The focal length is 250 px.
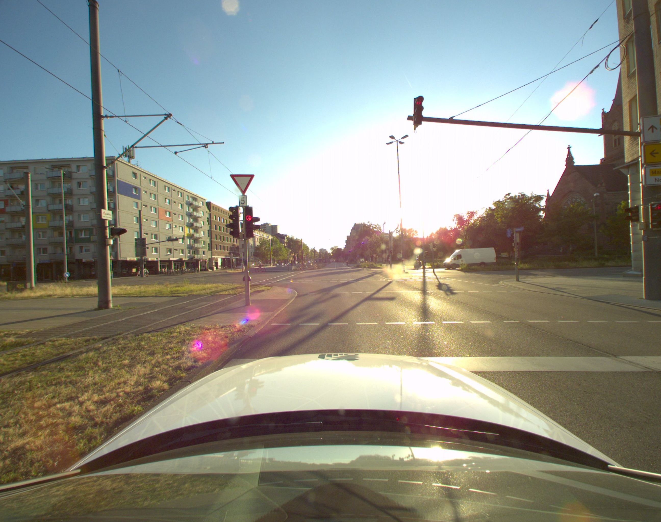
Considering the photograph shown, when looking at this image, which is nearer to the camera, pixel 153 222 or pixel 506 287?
pixel 506 287

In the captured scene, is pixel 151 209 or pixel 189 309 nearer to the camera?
pixel 189 309

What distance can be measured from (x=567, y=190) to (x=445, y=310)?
90032 millimetres

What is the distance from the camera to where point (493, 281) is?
1658 centimetres

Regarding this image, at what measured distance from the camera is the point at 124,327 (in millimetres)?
6307

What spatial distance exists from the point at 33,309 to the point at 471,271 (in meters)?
30.2

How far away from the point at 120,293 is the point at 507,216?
51.9 m

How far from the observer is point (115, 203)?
4315 cm

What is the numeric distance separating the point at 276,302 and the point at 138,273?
52911mm

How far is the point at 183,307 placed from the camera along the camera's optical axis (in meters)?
9.13

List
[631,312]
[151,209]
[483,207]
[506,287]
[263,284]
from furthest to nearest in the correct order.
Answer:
[483,207]
[151,209]
[263,284]
[506,287]
[631,312]

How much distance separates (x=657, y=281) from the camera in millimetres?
11663

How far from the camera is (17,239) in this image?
144 feet

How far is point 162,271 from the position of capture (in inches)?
2203

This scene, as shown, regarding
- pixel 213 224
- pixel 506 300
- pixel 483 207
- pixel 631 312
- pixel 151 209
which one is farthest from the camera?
pixel 213 224

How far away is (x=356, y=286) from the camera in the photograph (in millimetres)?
14472

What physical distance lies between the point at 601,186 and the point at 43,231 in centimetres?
11807

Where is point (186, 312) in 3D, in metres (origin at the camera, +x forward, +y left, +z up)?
(8.00, 4.83, -1.70)

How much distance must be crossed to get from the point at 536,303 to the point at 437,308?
3.78 m

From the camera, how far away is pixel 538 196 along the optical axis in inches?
2125

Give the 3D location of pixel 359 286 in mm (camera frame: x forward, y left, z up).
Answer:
(14516, -1422, -1554)

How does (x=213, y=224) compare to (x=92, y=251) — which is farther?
(x=213, y=224)

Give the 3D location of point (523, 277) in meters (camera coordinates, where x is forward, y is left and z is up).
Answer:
(19.30, -14.67, -1.36)
